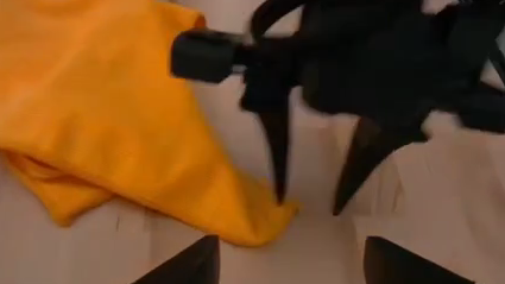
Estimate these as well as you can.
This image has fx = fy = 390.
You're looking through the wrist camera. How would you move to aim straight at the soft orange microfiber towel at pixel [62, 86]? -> Roughly 0.143 m to the left and 0.035 m up.
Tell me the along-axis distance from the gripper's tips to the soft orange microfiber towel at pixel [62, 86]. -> That'd be 0.161 m.
